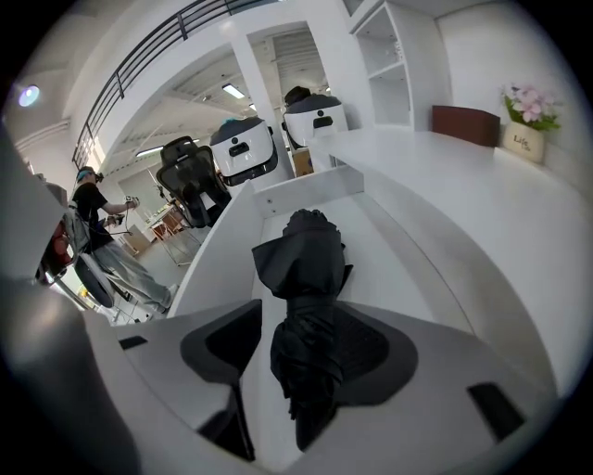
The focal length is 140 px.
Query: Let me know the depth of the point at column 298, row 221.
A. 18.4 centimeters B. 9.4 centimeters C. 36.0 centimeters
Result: A. 18.4 centimeters
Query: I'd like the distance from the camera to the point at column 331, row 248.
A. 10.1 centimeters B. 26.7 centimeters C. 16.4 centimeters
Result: C. 16.4 centimeters
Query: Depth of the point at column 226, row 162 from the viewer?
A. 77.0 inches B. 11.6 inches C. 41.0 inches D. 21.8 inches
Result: C. 41.0 inches
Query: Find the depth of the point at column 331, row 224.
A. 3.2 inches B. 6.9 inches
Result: B. 6.9 inches
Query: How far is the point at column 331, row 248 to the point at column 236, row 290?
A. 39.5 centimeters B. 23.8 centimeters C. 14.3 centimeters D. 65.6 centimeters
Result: C. 14.3 centimeters
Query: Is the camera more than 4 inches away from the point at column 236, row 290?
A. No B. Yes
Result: B. Yes
